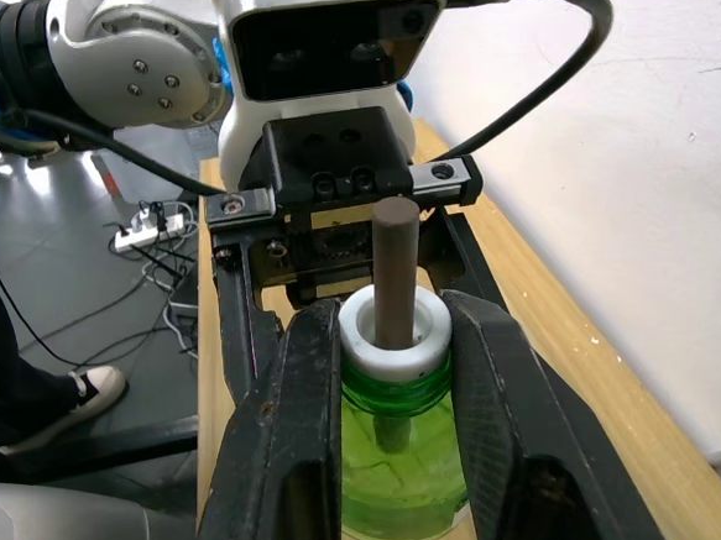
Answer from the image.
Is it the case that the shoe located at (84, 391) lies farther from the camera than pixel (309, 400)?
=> Yes
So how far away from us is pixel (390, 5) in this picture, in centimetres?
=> 9.6 centimetres
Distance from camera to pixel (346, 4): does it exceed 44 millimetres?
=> Yes
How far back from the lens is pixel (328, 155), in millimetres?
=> 137 millimetres
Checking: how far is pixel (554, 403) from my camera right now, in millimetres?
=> 65 millimetres
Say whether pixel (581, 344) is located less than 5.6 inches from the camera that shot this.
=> No
